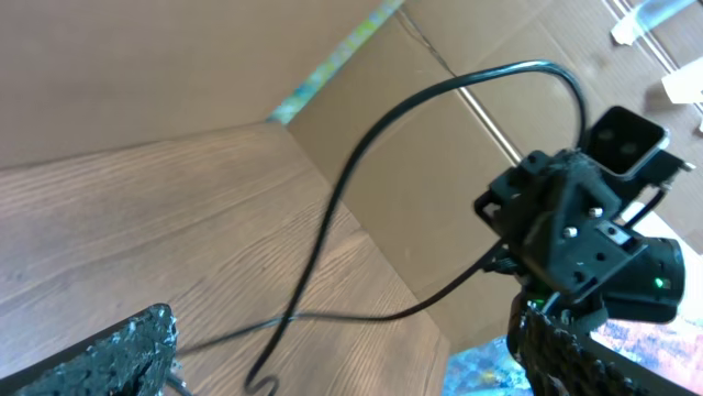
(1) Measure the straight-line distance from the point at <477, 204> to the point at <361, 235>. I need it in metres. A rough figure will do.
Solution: 0.70m
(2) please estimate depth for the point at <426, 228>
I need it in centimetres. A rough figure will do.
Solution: 94cm
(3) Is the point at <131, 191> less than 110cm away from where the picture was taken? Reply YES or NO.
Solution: YES
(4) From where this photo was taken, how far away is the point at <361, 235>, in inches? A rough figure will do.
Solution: 39in
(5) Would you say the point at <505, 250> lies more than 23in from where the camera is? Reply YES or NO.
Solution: NO
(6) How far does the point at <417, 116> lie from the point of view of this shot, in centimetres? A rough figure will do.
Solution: 87cm
